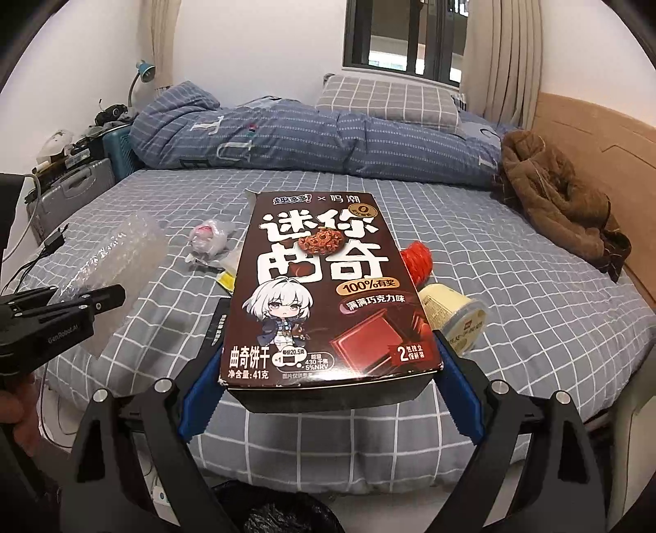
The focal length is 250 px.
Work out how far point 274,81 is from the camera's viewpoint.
approx. 102.1 cm
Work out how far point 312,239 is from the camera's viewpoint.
approx. 14.3 cm
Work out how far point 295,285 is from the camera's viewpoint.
approx. 11.8 cm
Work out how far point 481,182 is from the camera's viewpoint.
approx. 85.9 cm
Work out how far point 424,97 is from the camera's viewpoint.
approx. 86.1 cm
